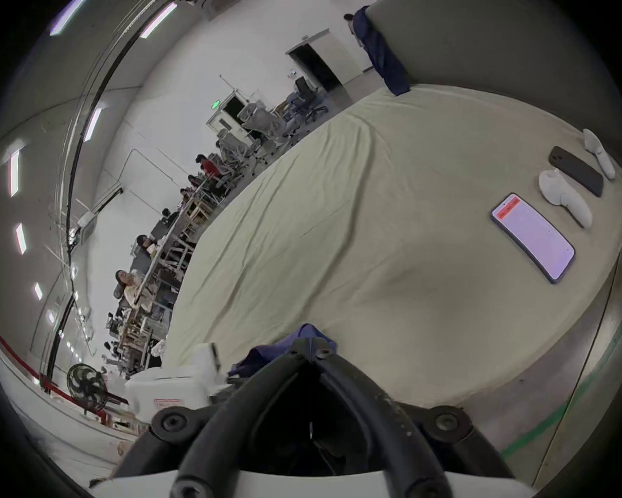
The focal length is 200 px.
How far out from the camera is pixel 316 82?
5217 mm

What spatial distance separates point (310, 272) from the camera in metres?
0.447

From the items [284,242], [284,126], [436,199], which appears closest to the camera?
[436,199]

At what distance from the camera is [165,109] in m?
4.511

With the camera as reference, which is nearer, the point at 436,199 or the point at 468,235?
the point at 468,235

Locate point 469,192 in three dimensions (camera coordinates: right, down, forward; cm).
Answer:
(29.9, -10.9, 28.5)

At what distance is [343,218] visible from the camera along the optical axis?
47.5 centimetres

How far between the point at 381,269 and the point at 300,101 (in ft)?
14.464

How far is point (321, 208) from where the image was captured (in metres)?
0.564

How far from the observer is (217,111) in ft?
16.886

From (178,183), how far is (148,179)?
149.3 centimetres

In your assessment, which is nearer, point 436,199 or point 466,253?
point 466,253

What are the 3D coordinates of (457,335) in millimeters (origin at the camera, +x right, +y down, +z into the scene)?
(196, 114, 197)

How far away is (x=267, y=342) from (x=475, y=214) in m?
0.495

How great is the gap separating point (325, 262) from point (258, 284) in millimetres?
239

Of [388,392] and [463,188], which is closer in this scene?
[388,392]

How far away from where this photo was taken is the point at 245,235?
2.707ft

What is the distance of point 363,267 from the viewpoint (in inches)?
14.31

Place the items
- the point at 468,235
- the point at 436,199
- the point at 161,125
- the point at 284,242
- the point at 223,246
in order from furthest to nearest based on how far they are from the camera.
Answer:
the point at 161,125 > the point at 223,246 > the point at 284,242 > the point at 436,199 > the point at 468,235

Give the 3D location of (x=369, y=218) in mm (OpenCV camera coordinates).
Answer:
(130, -68, 421)

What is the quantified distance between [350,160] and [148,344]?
2482 millimetres

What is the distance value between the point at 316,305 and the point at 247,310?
246 mm

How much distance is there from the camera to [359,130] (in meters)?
0.729
